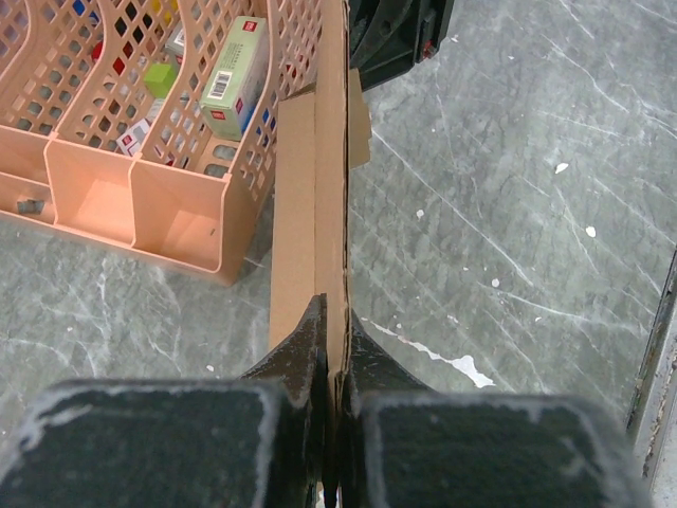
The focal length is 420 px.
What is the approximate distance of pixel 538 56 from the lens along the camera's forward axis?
45.9 centimetres

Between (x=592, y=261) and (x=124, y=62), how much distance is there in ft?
1.58

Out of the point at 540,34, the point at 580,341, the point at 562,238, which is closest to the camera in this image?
the point at 580,341

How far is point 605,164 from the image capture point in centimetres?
40.9

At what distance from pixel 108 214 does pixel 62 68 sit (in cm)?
17.3

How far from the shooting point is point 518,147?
42.0 centimetres

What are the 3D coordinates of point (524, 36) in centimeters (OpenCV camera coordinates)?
(21.4, -25.3, 47.0)

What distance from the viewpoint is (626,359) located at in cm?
34.5

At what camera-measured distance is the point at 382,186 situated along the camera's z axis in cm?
41.2

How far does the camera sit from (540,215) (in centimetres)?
39.3

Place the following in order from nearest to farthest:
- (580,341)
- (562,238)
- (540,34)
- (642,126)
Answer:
(580,341), (562,238), (642,126), (540,34)

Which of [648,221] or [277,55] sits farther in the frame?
[648,221]

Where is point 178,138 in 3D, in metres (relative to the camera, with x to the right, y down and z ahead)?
(-0.152, -0.113, 0.393)

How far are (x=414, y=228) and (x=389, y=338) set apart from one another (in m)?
0.11

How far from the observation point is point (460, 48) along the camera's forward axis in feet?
1.54

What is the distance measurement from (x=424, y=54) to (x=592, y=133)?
21.4 centimetres

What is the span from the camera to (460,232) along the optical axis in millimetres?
391

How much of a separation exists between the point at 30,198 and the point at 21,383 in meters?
0.18

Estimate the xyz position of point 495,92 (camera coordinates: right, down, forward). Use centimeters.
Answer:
(17.1, -17.7, 44.5)

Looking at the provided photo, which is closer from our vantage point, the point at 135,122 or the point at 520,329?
the point at 520,329

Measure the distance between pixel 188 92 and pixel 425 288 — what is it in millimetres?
282

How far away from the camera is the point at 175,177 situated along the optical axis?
1.102 ft

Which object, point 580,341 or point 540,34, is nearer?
point 580,341
